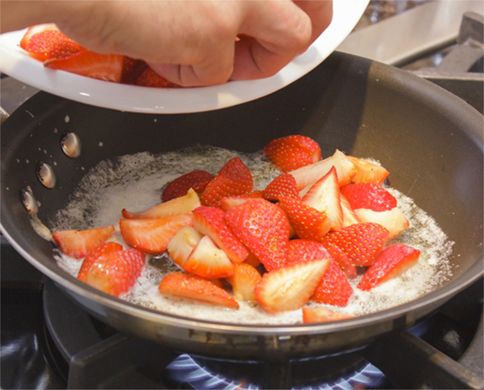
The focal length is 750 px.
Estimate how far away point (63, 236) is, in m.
0.386
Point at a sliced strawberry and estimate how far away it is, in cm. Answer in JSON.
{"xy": [195, 289], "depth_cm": 35.3}
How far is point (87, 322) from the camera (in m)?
0.369
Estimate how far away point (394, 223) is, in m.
0.411
